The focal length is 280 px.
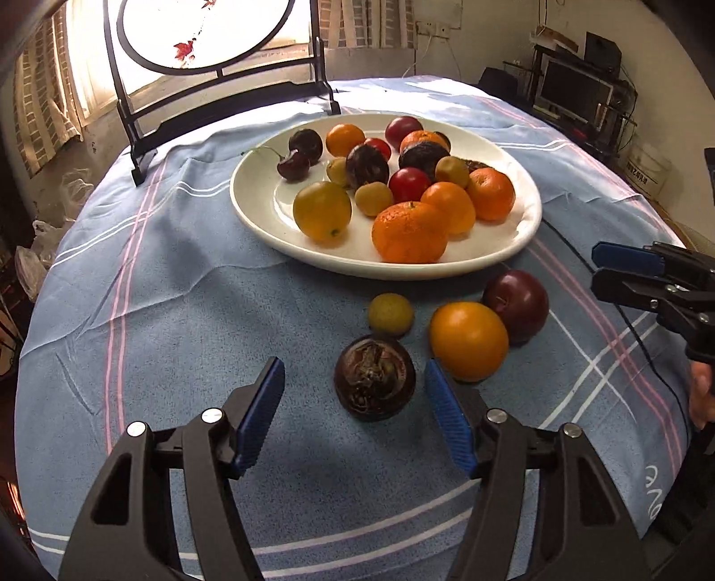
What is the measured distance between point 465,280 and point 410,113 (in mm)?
377

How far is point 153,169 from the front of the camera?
323 mm

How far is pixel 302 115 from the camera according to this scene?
402 millimetres

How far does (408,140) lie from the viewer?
0.214m

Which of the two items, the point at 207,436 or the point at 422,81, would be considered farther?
the point at 422,81

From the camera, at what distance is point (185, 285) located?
169mm

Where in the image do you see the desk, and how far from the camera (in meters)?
[157, 277], 0.175 meters

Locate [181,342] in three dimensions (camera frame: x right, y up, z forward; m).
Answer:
(-0.107, -0.030, 0.143)

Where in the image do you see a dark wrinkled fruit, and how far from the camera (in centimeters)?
(374,378), 11.1 centimeters

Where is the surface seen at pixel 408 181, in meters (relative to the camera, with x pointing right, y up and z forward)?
(0.038, 0.080, 0.181)

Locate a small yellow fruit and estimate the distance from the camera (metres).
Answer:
(390, 314), 0.135 metres

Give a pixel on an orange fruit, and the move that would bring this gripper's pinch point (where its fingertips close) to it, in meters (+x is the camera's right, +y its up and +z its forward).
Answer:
(468, 340), offset (0.050, 0.014, -0.020)

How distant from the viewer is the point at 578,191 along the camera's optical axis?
0.250 m

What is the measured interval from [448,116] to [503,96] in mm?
960

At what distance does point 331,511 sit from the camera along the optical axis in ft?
0.301

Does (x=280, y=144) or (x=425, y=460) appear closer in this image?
(x=425, y=460)

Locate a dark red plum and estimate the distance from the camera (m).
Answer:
[517, 305], 0.120 m

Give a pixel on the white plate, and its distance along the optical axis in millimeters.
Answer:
(527, 210), 172 millimeters

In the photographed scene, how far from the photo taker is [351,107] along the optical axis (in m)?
0.412

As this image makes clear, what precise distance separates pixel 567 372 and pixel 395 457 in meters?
0.112

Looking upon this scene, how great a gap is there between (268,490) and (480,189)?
22.5 cm

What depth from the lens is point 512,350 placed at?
13.5 centimetres

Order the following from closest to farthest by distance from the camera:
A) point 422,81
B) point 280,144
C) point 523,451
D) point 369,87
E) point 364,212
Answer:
point 523,451 → point 364,212 → point 280,144 → point 369,87 → point 422,81
